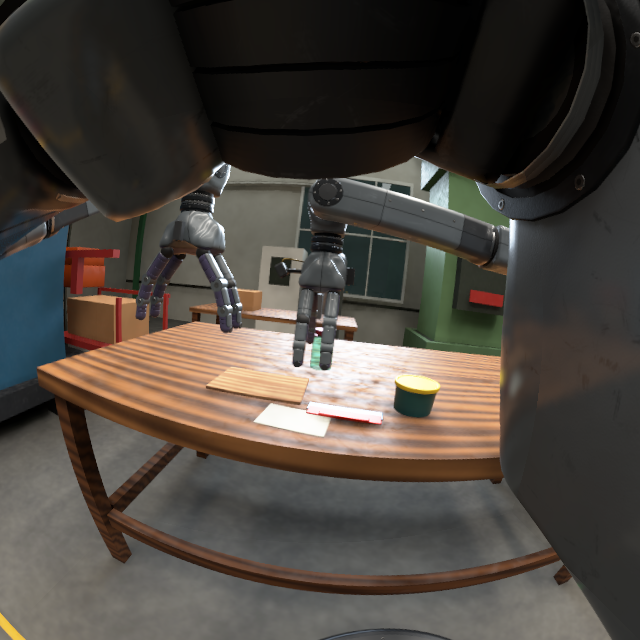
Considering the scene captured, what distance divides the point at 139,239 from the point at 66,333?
4.505 meters

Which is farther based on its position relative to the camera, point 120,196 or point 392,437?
point 392,437

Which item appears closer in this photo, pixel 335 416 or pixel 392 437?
pixel 392 437

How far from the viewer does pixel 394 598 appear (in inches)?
25.21

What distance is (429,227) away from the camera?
40.1cm

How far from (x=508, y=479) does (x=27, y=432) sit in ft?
7.390

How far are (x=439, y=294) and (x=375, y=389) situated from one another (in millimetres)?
2675

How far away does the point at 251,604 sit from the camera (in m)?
0.586

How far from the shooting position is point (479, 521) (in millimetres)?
1008

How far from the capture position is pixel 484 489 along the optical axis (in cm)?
126.0

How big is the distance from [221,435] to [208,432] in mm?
24

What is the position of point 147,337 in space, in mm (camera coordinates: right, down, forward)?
(-658, 67, 944)

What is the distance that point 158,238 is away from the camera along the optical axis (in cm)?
537.1

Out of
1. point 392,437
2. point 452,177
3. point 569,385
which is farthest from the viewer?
point 452,177

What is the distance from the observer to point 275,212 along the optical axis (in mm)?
5130

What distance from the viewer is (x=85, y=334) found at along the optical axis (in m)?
1.613

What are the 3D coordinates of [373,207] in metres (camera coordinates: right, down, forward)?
(0.081, -0.171, 0.404)

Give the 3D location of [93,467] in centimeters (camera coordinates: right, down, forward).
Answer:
(-66.6, 43.4, 56.6)

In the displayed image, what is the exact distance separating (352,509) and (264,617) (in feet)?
2.314

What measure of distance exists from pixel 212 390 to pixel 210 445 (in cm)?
18.0

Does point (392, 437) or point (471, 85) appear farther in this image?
point (392, 437)

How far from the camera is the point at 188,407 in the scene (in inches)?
19.34

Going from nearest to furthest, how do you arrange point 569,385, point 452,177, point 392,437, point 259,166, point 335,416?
point 569,385 < point 259,166 < point 392,437 < point 335,416 < point 452,177
